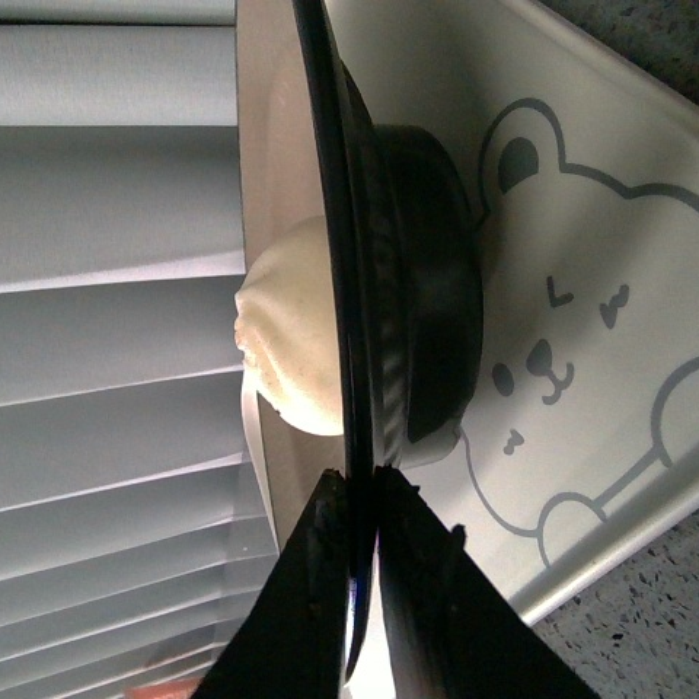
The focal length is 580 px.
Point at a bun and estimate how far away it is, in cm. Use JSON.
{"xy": [290, 342], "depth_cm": 15.8}
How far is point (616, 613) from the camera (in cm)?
14.1
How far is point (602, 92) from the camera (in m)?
0.121
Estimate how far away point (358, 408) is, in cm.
8.7
